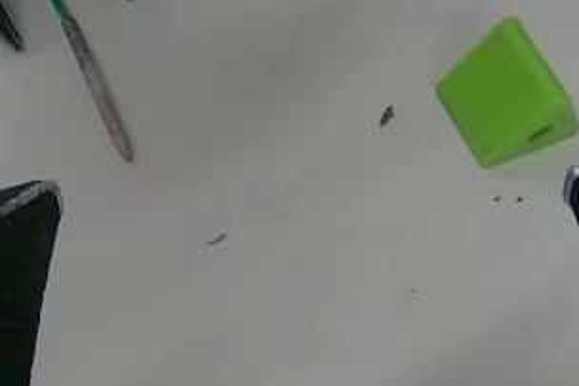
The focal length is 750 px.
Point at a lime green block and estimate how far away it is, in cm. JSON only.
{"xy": [503, 97], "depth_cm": 20.4}
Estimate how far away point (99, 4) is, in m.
0.24
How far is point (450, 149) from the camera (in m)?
0.21
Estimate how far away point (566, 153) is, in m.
0.21
